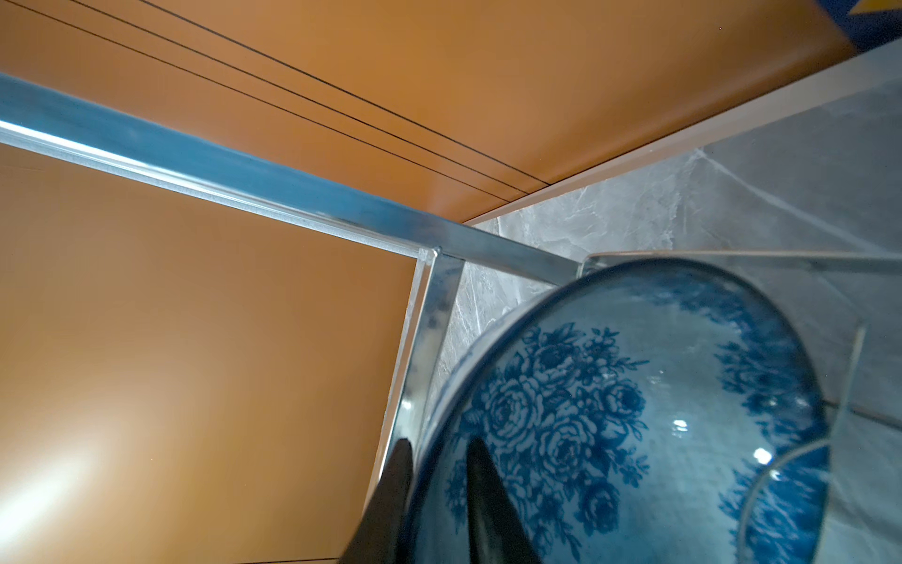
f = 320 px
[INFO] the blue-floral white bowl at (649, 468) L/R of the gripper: Right
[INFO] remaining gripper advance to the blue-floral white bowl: 0.01 meters
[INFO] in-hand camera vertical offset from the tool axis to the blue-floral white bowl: Down 0.02 meters
